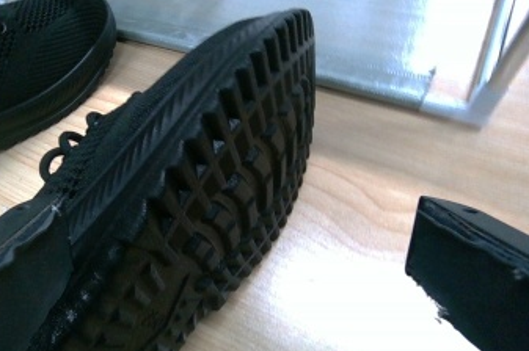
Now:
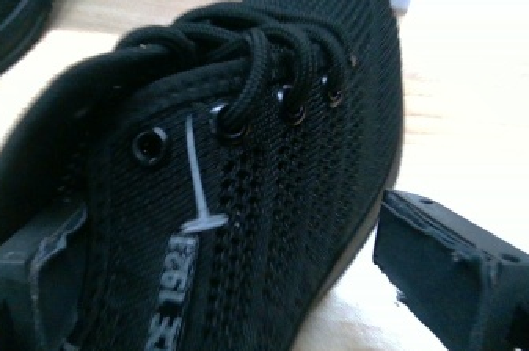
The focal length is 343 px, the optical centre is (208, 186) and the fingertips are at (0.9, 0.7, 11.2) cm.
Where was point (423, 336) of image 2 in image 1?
out of view
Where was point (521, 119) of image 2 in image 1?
out of view
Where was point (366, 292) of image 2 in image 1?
out of view
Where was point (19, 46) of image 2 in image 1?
[72, 100]
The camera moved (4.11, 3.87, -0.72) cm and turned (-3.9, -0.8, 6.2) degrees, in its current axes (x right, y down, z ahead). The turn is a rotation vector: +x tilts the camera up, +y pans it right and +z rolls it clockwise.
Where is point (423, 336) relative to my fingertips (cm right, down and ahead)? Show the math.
Same point in image 1: out of view, so can't triangulate
Depth ≈ 12.3 cm
Right of the camera ≈ 7.8 cm
Down from the camera ≈ 5.5 cm
From the fingertips = (right, down, depth) - fingertips = (7.8, 5.5, 12.3) - (0.9, 0.7, 11.2) = (6.9, 4.8, 1.1) cm
Between the fingers? no
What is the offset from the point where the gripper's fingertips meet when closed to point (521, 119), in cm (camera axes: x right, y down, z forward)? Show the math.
Same point in image 1: out of view, so can't triangulate
Depth ≈ 15.2 cm
Right of the camera ≈ 14.1 cm
Down from the camera ≈ -3.0 cm
From the fingertips = (right, down, depth) - fingertips = (14.1, -3.0, 15.2) - (0.9, 0.7, 11.2) = (13.2, -3.7, 4.0) cm
Between the fingers? no
